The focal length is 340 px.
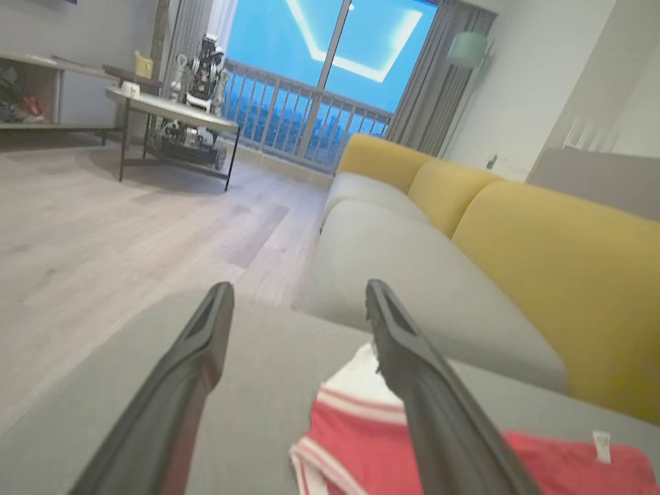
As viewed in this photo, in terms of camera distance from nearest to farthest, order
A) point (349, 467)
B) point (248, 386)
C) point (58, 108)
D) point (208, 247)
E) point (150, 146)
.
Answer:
point (349, 467) → point (248, 386) → point (208, 247) → point (58, 108) → point (150, 146)

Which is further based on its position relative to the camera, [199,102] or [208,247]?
[199,102]

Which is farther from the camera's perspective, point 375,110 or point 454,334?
point 375,110

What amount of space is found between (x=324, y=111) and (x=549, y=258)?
2646mm

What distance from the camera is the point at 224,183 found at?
220.3cm

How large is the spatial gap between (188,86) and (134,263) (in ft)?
5.357

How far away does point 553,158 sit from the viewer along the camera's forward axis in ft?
5.120

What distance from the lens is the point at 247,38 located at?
2986 millimetres

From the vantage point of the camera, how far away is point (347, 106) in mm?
3117

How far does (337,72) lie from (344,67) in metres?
0.077

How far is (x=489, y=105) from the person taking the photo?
234.1 centimetres

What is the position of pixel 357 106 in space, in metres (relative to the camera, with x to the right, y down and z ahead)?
(0.249, -1.319, 3.109)

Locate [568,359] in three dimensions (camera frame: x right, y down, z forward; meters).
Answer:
(0.514, 0.241, 0.766)

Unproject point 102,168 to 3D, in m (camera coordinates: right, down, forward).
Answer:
(-1.270, -0.444, 1.724)

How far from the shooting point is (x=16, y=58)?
4.300 feet

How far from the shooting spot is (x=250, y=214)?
6.008 feet

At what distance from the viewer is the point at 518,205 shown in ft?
3.841

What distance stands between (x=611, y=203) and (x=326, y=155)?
2.422m

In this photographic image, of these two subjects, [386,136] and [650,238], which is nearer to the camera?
[650,238]

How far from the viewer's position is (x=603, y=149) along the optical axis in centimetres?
159.4

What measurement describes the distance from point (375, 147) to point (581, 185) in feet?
4.397

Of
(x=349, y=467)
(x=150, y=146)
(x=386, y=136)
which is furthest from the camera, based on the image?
(x=386, y=136)

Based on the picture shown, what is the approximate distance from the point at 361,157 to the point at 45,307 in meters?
2.097
